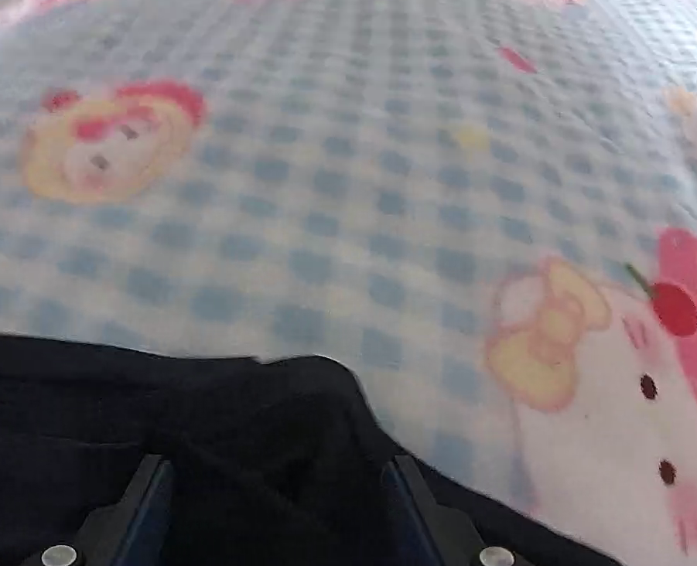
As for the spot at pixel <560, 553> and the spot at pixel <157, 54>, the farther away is the spot at pixel <157, 54>.
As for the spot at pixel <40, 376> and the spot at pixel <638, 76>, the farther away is the spot at pixel <638, 76>.
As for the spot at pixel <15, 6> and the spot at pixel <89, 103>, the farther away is the spot at pixel <15, 6>.
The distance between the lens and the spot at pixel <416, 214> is eight inches.
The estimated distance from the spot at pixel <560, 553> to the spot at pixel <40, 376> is seven inches.
